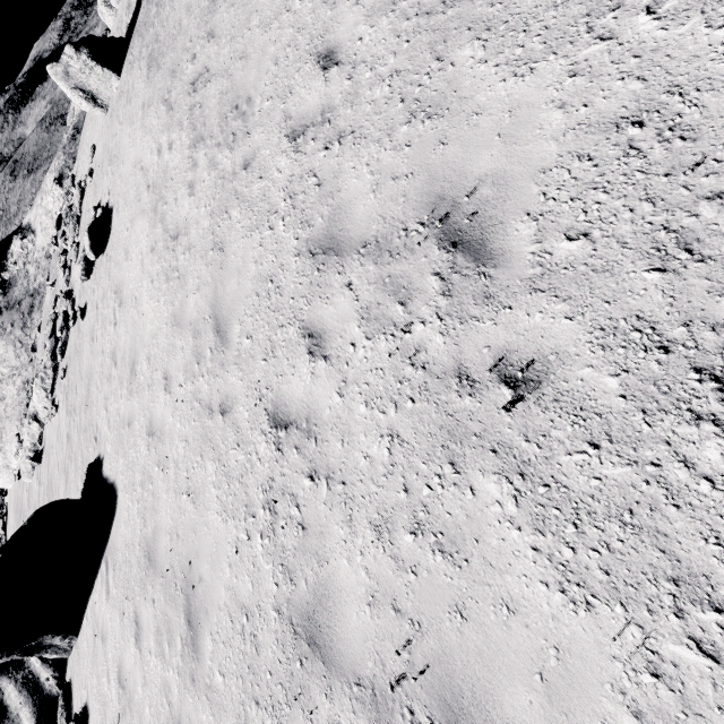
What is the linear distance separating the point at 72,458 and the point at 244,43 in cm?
1241

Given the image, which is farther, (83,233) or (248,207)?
(83,233)

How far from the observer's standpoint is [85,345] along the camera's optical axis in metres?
12.6

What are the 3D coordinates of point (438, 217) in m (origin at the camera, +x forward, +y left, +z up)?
(3.50, -0.74, 1.39)

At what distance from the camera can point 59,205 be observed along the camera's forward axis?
25844mm

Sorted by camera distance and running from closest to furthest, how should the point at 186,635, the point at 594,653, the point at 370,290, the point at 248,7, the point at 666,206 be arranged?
the point at 594,653 < the point at 666,206 < the point at 370,290 < the point at 186,635 < the point at 248,7

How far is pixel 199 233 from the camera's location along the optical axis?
23.1 feet

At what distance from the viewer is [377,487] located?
11.1 ft

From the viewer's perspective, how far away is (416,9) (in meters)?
4.22

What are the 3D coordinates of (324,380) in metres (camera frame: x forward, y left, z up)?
(4.05, 0.42, -0.21)

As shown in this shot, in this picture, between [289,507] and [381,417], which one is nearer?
[381,417]

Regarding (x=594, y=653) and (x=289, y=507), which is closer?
(x=594, y=653)

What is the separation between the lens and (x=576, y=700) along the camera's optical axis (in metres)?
2.23

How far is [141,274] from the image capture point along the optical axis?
29.9 ft

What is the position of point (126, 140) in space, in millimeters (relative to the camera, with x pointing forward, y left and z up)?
(13031, 8491, 7961)

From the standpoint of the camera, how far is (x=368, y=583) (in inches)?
128

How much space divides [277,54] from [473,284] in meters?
6.03

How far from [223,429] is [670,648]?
196 inches

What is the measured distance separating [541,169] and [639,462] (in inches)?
91.6

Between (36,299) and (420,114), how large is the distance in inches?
1297

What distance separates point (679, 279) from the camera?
2287 millimetres

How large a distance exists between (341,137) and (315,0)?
3032mm

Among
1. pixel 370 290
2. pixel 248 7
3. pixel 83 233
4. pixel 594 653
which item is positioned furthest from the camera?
pixel 83 233
